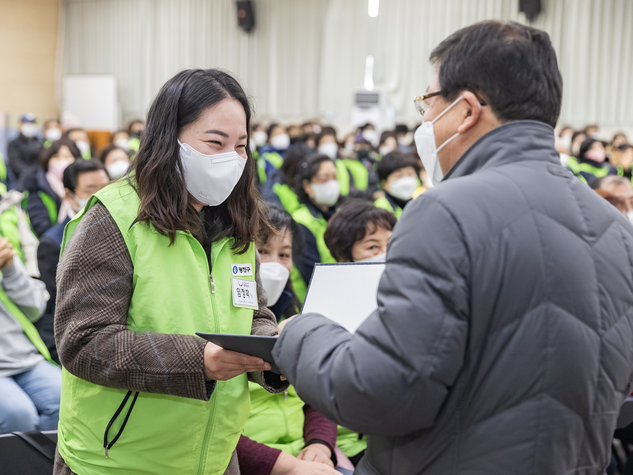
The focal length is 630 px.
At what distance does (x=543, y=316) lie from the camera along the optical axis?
894 millimetres

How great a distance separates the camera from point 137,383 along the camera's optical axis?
3.80ft

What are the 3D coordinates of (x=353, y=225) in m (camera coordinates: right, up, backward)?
(0.16, 0.05, -2.79)

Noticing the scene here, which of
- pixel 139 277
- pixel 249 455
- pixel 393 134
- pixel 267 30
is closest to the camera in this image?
pixel 139 277

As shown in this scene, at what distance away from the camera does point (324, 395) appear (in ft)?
2.99

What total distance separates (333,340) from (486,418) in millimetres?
242

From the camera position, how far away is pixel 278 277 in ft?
7.43

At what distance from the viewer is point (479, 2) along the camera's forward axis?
37.2 ft

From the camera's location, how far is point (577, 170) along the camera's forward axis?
729 cm

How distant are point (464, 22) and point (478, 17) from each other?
0.81ft

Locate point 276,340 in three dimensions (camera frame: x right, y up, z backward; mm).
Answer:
(-66, -169, -1040)

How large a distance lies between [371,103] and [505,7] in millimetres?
2818

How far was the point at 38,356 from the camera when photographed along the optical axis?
103 inches

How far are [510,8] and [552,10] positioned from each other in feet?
2.32

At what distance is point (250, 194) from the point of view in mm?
1493

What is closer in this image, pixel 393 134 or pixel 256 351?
pixel 256 351

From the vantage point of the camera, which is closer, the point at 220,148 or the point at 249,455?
the point at 220,148

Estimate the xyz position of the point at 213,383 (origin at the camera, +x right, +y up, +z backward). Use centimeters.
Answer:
(-20, -28, -123)

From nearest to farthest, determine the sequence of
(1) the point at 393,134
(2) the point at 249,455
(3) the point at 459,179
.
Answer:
(3) the point at 459,179 → (2) the point at 249,455 → (1) the point at 393,134

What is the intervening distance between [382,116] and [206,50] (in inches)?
171

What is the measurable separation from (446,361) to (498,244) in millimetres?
176

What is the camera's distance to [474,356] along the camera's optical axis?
0.90 m

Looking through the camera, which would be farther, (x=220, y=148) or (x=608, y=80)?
(x=608, y=80)
